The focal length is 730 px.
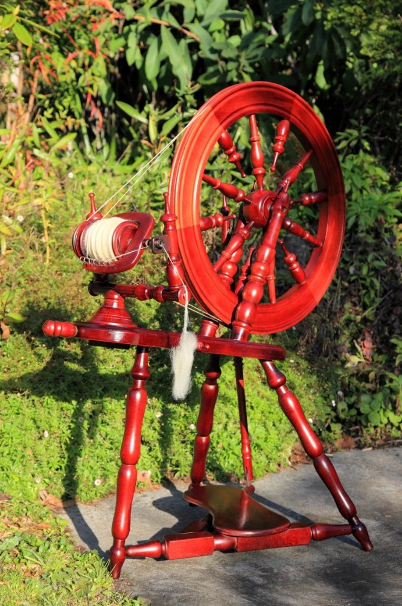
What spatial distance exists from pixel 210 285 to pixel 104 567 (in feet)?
3.40

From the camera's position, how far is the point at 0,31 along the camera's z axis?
3980mm

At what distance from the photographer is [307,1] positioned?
478cm

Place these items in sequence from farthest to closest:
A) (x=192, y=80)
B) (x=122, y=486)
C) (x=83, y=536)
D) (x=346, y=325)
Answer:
(x=192, y=80) > (x=346, y=325) > (x=83, y=536) > (x=122, y=486)

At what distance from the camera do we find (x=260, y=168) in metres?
2.83

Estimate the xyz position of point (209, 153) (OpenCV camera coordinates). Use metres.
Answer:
(0.03, -0.53, 2.57)

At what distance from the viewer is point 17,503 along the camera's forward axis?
10.0ft

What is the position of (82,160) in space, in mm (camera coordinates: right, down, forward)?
(-843, -1016, 5184)

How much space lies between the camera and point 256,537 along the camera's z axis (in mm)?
2585

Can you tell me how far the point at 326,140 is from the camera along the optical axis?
2883 mm

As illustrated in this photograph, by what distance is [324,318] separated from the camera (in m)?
4.51

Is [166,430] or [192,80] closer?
[166,430]

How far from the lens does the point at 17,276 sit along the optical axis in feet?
13.3

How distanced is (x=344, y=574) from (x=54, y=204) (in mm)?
2824

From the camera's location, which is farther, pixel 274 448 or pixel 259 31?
pixel 259 31

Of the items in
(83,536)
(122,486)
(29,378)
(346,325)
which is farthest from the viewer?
(346,325)

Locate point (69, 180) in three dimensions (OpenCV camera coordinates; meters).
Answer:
(-0.88, -0.82, 4.86)

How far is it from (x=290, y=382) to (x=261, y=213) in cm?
160

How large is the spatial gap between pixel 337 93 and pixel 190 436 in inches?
132

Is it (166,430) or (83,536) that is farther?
(166,430)

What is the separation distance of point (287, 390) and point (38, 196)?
235cm

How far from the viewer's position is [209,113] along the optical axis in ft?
8.31

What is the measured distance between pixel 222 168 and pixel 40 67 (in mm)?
1424
